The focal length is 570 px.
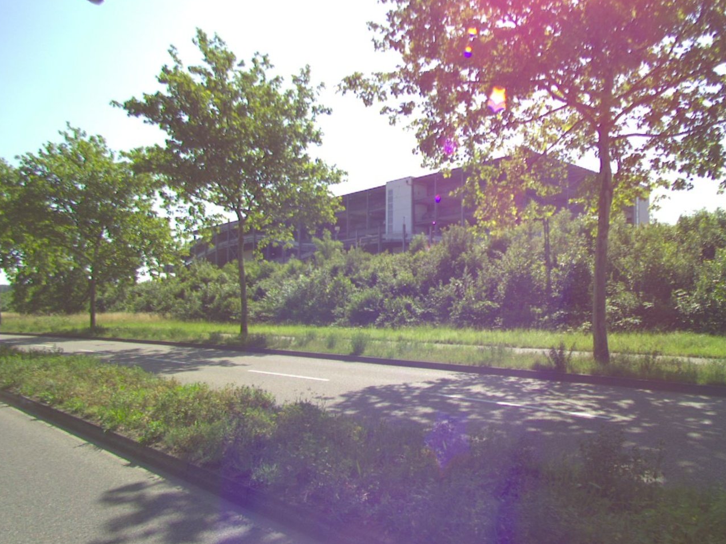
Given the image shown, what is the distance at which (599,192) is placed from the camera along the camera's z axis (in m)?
14.4

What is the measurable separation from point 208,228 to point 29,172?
12745 mm

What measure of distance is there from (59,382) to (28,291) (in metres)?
78.8

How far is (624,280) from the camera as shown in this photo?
85.7 ft

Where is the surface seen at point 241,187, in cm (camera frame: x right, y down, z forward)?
(-501, -342, 2452)

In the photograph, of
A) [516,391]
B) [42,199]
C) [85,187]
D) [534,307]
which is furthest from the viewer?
[85,187]

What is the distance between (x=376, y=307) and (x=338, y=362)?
18601 mm

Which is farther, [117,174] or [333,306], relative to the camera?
[333,306]

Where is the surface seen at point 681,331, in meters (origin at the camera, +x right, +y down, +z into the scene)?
(11.87, 2.14, 20.26)

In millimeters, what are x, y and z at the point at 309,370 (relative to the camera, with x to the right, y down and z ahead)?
(-1249, 2285, 13544)

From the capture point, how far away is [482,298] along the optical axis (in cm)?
2962

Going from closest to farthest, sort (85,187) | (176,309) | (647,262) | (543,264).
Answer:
(647,262)
(543,264)
(85,187)
(176,309)

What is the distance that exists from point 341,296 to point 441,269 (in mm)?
7837

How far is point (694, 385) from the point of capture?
906 centimetres

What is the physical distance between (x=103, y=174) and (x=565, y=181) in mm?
30707

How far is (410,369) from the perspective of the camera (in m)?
13.4

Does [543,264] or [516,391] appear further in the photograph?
[543,264]

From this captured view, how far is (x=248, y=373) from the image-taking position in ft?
43.9

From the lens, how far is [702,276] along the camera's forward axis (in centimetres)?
2171

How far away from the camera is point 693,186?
1269 centimetres

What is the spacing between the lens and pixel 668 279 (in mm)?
22500

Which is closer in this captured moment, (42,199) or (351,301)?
(42,199)

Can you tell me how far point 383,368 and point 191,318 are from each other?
44770 millimetres
